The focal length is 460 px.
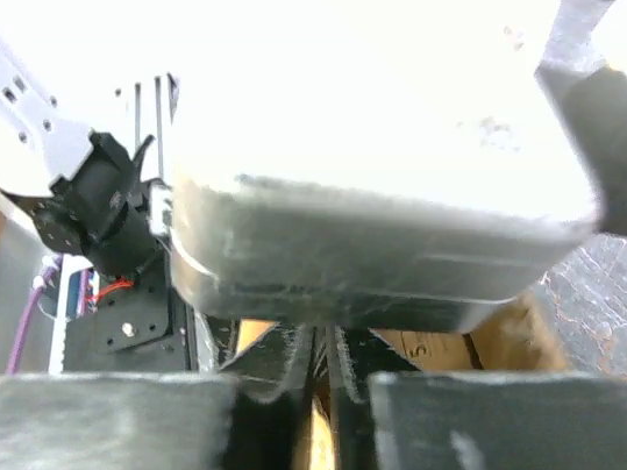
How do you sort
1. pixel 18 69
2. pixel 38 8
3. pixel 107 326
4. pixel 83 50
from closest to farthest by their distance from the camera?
pixel 18 69, pixel 107 326, pixel 38 8, pixel 83 50

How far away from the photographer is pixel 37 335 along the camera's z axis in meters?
0.441

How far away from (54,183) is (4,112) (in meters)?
0.057

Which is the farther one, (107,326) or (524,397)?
(107,326)

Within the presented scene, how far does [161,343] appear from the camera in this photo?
40.6 cm

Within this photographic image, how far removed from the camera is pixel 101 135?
353 mm

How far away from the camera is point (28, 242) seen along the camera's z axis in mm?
516

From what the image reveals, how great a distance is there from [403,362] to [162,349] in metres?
0.359

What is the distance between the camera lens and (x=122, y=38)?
0.606 meters

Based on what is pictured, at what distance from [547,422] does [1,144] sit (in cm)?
35.2

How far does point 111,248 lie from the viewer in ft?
1.327

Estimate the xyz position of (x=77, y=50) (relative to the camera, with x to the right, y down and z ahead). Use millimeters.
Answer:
(-312, -244, 604)

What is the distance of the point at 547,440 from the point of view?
0.102ft

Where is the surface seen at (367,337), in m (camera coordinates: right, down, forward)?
(0.012, 0.022, 0.098)

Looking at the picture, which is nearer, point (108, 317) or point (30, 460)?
point (30, 460)

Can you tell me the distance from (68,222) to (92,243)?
0.133 feet

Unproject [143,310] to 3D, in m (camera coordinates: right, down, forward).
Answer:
(-0.155, 0.069, 0.421)

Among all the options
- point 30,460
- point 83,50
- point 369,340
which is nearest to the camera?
point 30,460

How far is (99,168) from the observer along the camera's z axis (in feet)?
1.166

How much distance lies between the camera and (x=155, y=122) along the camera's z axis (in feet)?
1.945

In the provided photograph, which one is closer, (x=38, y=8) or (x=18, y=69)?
(x=18, y=69)

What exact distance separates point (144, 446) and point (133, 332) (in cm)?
40.7

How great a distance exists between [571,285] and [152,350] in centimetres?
35.5
